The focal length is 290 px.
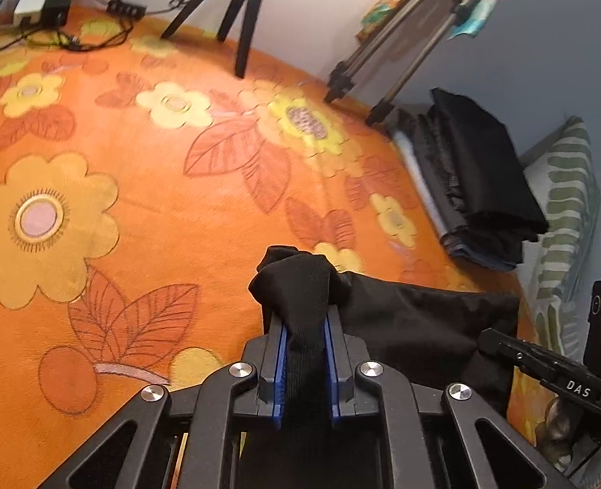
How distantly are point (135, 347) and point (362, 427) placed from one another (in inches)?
4.21

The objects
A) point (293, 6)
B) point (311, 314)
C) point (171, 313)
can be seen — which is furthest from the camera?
point (293, 6)

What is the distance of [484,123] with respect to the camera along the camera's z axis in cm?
38.1

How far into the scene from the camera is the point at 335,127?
35.7 centimetres

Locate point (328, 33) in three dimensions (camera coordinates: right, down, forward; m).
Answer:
(0.044, -0.336, 0.371)

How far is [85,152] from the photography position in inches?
5.88

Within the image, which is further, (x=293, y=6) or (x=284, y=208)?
(x=293, y=6)

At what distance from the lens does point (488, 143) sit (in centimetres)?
35.2

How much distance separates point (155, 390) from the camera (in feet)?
0.226

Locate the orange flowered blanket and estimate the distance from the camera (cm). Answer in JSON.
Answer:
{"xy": [132, 189], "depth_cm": 15.9}

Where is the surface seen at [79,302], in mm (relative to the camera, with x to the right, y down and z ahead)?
(-109, 29, 110)

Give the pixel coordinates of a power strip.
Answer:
(43, 4)

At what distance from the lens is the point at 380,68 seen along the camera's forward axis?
435 mm

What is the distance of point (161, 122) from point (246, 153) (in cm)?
7.7

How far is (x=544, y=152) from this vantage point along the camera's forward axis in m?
0.551

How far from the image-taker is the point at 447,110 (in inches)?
14.26

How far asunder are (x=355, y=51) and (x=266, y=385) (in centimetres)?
49.8

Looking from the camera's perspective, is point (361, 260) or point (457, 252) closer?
point (361, 260)

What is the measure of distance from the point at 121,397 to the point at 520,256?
53.8 cm

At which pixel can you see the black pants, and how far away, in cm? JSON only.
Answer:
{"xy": [410, 327], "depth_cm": 16.1}
